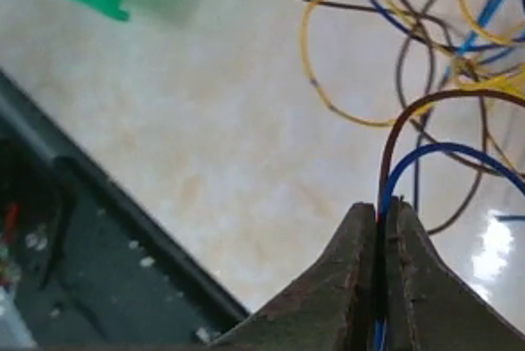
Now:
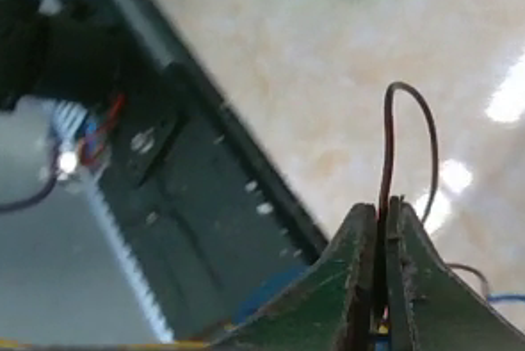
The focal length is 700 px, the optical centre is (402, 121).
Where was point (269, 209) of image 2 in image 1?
[152, 260]
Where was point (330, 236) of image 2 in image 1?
[204, 264]
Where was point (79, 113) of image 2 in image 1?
out of view
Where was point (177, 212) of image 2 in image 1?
[78, 300]
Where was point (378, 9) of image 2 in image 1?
[202, 25]
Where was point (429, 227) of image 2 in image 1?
[282, 215]
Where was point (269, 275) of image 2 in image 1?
[162, 329]
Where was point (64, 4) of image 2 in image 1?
out of view
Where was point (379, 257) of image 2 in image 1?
on the gripper
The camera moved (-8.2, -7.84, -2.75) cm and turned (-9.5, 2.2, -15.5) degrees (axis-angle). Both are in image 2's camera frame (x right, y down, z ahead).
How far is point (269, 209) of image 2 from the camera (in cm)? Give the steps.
In image 1: (152, 260)
Lens distortion: small
With the camera's turn undone = (152, 260) rotated by (9.5, -2.2, 15.5) degrees = (112, 69)
Shift in x = 112 - 269 = -157 px
Pixels from centre = 112 - 402 = -290 px
Depth = (focal length · move right - pixels from centre · move ahead) / shift = (700 · (-8.2) - (-290) · (-2.75)) / (-157) = (-5740 - 797.5) / (-157) = -6537.5 / (-157) = 41.6 cm
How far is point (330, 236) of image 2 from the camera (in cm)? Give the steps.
In image 1: (204, 264)
Lens distortion: small
With the camera's turn undone = (204, 264) rotated by (9.5, -2.2, 15.5) degrees = (162, 87)
Shift in x = 162 - 330 = -168 px
Pixels from centre = 162 - 402 = -240 px
Depth = (focal length · move right - pixels from centre · move ahead) / shift = (700 · (-8.2) - (-240) · (-2.75)) / (-168) = (-5740 - 660) / (-168) = -6400 / (-168) = 38.1 cm
